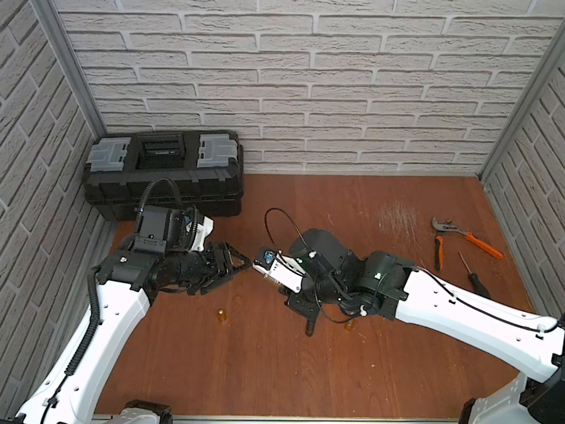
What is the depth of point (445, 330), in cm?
48.1
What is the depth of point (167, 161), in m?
1.02
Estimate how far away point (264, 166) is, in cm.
124.7
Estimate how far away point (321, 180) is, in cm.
123.4
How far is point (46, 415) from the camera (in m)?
0.40
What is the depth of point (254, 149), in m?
1.20
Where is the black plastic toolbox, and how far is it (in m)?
(142, 174), 0.990 m
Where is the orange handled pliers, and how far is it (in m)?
(446, 227), 1.087 m
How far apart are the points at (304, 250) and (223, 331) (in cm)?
46.4
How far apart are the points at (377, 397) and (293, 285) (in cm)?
37.2
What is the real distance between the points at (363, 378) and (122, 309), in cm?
57.7
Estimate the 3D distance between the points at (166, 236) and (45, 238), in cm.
46.9
